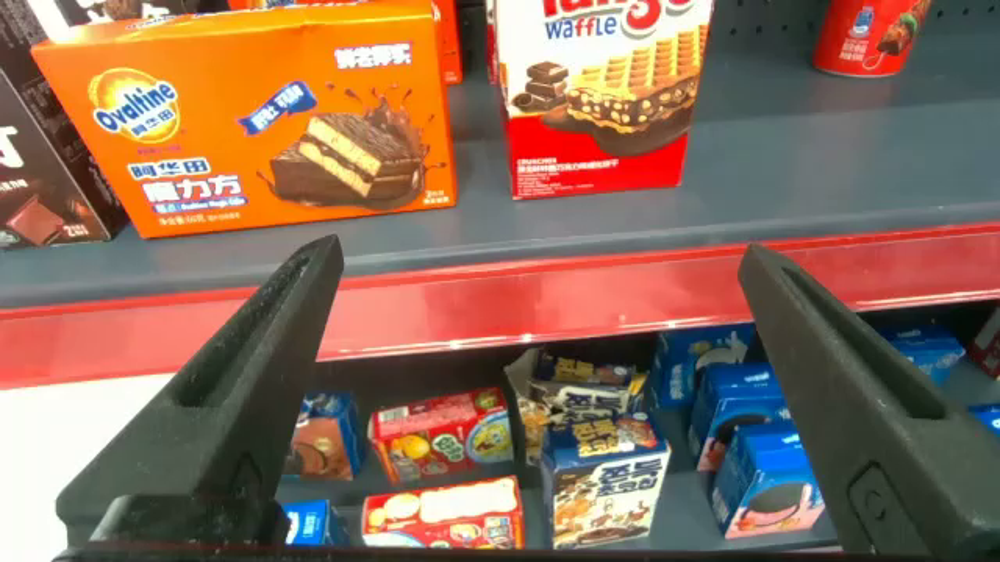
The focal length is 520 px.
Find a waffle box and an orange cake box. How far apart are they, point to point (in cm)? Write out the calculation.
Waffle box: pixel (602, 56), depth: about 24.5 cm
Orange cake box: pixel (258, 116), depth: about 24.5 cm
Difference across the image: about 16.4 cm
Depth difference = 24.5 - 24.5 = 0.0 cm
Total distance = sqrt(difference across the image^2 + depth difference^2) = sqrt(16.4^2 + 0.0^2) = 16.4 cm
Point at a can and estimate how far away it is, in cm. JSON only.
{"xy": [869, 30], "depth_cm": 39.8}
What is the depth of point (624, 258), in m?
0.246
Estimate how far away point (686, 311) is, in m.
0.254
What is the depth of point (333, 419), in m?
0.545
